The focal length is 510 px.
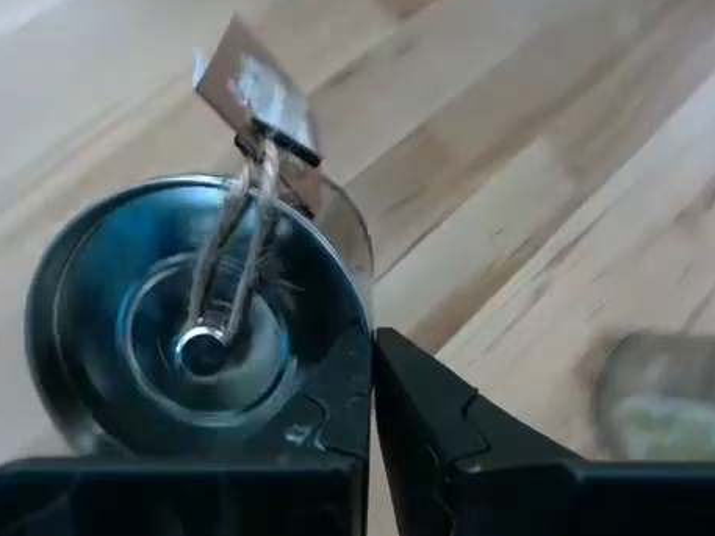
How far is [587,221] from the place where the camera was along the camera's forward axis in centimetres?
28.5

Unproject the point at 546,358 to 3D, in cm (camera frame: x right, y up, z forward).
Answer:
(9.6, -4.7, 26.6)

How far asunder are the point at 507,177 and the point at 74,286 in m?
0.218

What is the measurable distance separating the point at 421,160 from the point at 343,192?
4.6cm

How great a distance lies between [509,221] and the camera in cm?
26.8

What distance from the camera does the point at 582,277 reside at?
0.918ft

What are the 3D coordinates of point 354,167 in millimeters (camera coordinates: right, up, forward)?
(-2, 47, 241)

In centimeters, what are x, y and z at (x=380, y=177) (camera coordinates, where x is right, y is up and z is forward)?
(1.1, 4.4, 24.5)

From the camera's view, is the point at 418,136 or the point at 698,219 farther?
the point at 698,219

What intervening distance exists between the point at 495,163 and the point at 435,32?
0.075 m

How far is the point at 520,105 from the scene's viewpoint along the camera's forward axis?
278 millimetres

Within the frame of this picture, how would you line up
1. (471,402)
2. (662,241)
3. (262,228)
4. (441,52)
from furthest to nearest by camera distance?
(662,241), (441,52), (262,228), (471,402)

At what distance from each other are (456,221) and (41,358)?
0.635 feet

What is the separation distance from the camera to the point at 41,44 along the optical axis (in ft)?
0.655

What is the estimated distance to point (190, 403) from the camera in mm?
122

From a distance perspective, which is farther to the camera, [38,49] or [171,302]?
[38,49]

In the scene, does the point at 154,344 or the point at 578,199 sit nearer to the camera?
the point at 154,344

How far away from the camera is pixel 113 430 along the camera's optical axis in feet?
0.395

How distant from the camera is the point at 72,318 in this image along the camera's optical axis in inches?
4.65

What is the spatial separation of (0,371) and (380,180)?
0.589 feet

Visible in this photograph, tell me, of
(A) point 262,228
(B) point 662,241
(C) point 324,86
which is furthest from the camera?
(B) point 662,241

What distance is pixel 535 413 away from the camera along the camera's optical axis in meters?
0.261

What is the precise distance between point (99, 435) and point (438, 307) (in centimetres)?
16.6
